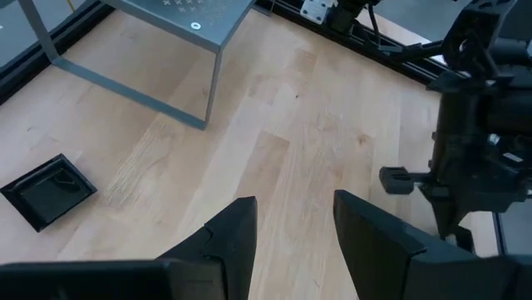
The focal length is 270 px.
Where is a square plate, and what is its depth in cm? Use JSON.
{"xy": [49, 190], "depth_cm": 28.5}
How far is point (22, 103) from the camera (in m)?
0.328
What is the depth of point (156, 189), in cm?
32.5
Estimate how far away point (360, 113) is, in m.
0.485
